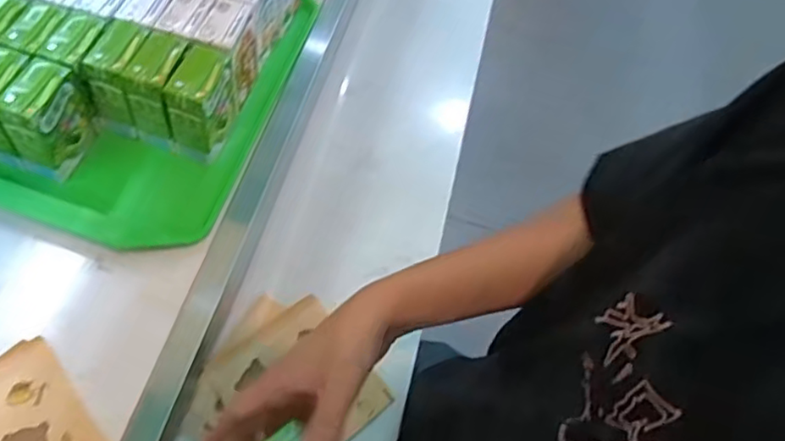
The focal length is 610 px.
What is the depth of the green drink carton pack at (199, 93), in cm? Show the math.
Edges: (194, 44), (204, 155)
True size ≈ 11.0 cm
Size in pixels = sqrt((204 - 194)^2 + (155 - 44)^2) = 111 px
Distance from the camera = focal length * true size / size in pixels = 610 * 11.0 / 111 = 60.5 cm
